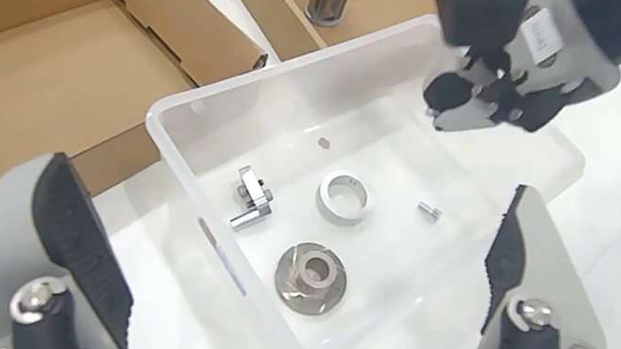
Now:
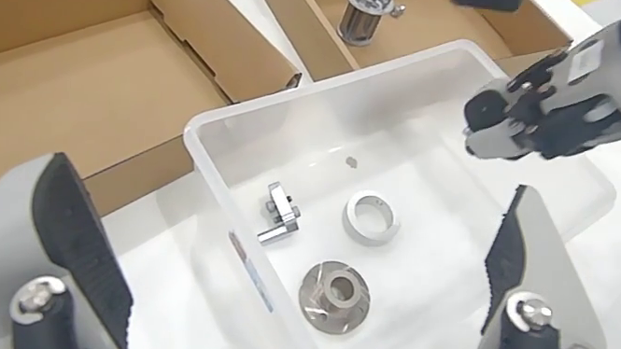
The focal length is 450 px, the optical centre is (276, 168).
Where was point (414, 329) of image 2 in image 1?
[391, 305]
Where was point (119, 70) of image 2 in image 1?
[83, 60]
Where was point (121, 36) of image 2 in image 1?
[84, 26]
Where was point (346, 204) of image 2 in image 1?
[320, 185]
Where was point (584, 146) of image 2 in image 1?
[552, 117]
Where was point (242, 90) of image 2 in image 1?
[208, 74]
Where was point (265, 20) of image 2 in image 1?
[230, 3]
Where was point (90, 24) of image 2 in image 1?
[50, 15]
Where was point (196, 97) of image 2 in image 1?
[162, 84]
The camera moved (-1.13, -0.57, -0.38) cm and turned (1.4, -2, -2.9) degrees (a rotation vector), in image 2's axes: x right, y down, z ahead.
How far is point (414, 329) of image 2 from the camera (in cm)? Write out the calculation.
In image 1: (391, 305)
Lens distortion: small
Without the rotation = (391, 305) rotated by (-1.4, 2, 2.9) degrees = (401, 325)
Disparity in x = 401 - 414 = -13 px
Pixels from centre = 401 - 276 = 125 px
Depth = (focal length × move right - pixels from centre × move ahead) / disparity = (450 × (-1.13) - 125 × (-0.38)) / (-13) = (-508.5 - (-47.5)) / (-13) = -461 / (-13) = 35.5 cm
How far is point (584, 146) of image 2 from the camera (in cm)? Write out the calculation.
In image 1: (552, 117)
Lens distortion: too large to triangulate
Estimated depth ≈ 24.0 cm
